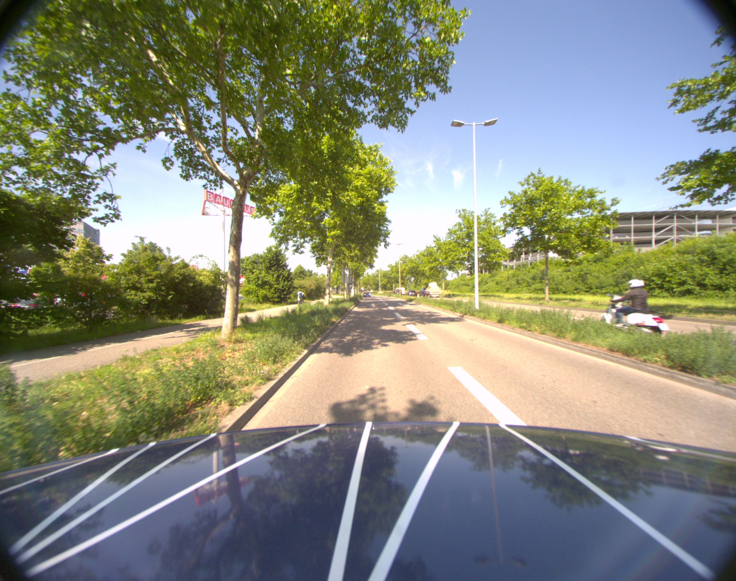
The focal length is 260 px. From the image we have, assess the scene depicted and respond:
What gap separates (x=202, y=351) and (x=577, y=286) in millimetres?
38605

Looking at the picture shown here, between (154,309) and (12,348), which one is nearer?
(12,348)

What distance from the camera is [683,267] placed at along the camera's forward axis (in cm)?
2199

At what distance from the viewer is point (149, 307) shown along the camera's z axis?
43.3ft

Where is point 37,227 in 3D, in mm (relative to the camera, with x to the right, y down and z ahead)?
(-9070, -1790, 7061)

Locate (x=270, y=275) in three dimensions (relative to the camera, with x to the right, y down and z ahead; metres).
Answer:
(-10.83, -1.97, 28.35)

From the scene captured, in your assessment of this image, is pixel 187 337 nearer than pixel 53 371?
No

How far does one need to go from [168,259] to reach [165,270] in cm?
82

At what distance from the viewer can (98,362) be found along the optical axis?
632 cm

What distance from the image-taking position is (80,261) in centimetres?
1648

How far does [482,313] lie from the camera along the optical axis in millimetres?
10723

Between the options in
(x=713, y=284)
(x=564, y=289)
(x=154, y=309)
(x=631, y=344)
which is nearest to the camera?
(x=631, y=344)

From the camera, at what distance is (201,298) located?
51.4ft

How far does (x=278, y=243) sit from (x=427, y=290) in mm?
32915

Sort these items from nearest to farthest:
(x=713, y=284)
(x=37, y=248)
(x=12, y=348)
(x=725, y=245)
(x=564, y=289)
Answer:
(x=12, y=348)
(x=37, y=248)
(x=713, y=284)
(x=725, y=245)
(x=564, y=289)

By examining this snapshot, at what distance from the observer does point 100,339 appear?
29.7 feet

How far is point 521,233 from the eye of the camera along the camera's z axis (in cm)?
2348

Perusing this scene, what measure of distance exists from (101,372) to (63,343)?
5.07m

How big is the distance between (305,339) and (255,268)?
948 inches

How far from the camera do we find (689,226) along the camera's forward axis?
7276 centimetres

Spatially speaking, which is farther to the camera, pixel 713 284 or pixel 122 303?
pixel 713 284

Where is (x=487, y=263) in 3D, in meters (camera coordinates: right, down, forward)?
(15.96, -3.99, 34.76)

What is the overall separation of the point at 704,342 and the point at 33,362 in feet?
48.0
